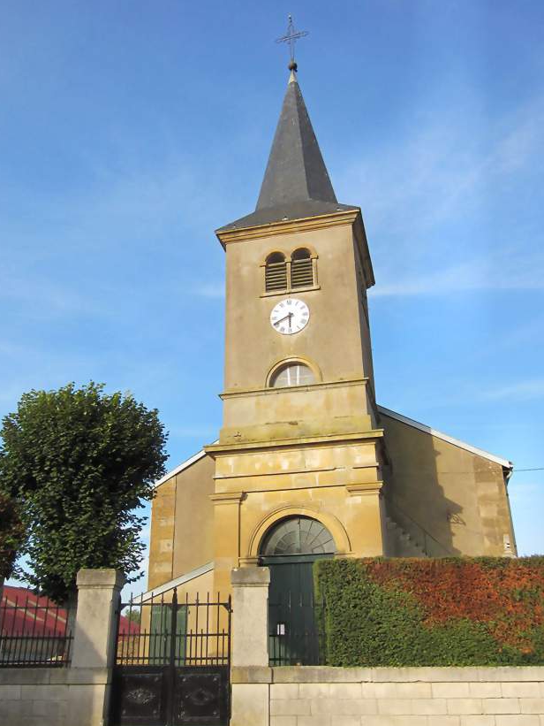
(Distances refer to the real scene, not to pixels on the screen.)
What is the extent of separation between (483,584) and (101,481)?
29.3ft

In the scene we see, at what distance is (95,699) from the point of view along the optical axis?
10323 mm

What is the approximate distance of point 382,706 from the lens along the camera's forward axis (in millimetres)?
9960

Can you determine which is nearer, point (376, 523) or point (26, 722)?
point (26, 722)

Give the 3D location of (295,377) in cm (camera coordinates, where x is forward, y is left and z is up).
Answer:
(1869, -65, -40)

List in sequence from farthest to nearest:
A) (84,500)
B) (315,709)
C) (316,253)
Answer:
(316,253)
(84,500)
(315,709)

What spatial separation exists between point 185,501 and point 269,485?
5.25 metres

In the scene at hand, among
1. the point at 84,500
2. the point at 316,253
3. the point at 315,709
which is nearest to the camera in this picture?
the point at 315,709

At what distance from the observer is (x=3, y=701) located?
34.0ft

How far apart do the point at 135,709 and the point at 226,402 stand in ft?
30.3

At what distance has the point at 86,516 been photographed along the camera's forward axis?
14994 millimetres

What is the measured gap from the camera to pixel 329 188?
22833 millimetres

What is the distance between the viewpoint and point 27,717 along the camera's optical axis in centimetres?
1030

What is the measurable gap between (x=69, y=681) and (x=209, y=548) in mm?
10181

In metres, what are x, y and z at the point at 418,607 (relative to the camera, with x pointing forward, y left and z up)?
(10.66, -2.33, -3.89)

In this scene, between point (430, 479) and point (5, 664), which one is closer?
point (5, 664)

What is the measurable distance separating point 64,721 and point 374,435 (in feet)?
30.5

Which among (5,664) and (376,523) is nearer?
(5,664)

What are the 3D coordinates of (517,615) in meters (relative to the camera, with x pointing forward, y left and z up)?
(10.48, -3.85, -3.95)

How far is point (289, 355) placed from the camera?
18818 mm

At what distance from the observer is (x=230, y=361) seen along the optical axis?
1927cm

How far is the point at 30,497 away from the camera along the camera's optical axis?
15.5 meters

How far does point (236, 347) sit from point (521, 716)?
1205 centimetres
